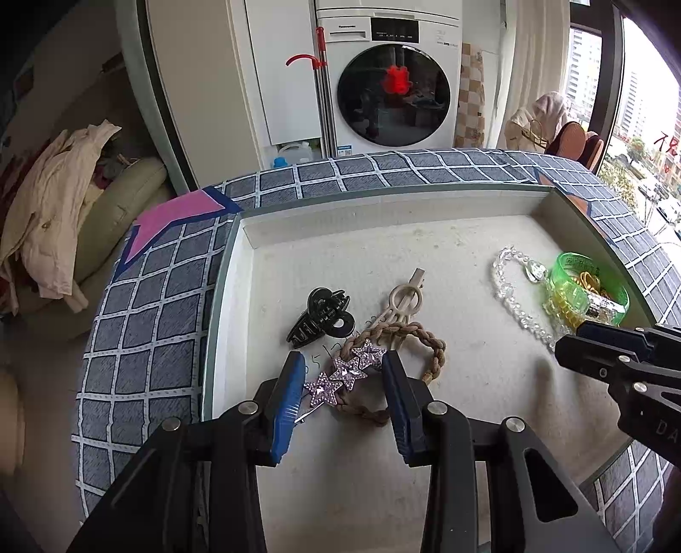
How far away does the pink star at 323,389 sit from the point where this was shot? No need to be exact. 12 cm from the camera.
How far away does the spot at 396,486 sit from the point where this was shot? No need to be exact. 9 cm from the camera.
How far away does the spot at 390,155 sit from the point where this was shot? No need to be exact. 28 cm from the camera.
How far away does the purple star hair clip at 343,374 sit from the point where this was shot? No need to be exact. 12 cm from the camera.
How far away does the beige clip at 404,298 sit from the point where this was shot? No need to be exact. 15 cm from the camera.
How far away does the washing machine at 396,85 sit from the point where this was shot? No need to be exact. 81 cm from the camera.
Find out if the spot at 381,223 is farther than 40 cm from the camera
Write 1 for yes and 0 for no. 0
